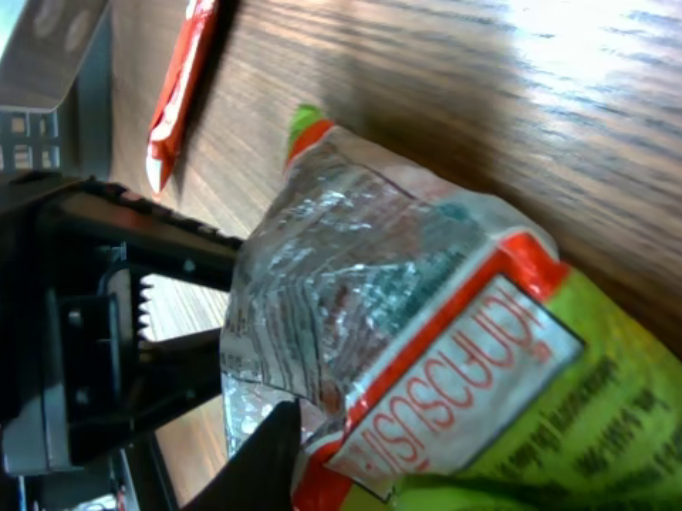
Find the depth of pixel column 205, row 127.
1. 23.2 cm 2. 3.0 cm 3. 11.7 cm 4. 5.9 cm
1
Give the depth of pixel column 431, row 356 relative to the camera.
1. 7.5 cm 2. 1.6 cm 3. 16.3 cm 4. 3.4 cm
1
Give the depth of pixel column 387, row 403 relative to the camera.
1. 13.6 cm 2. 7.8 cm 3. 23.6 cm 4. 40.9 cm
2
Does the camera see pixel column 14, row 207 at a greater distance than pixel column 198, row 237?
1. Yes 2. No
2
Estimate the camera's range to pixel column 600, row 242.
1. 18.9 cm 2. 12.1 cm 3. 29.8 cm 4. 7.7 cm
4
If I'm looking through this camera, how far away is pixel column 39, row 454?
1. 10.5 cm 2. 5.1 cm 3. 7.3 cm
1
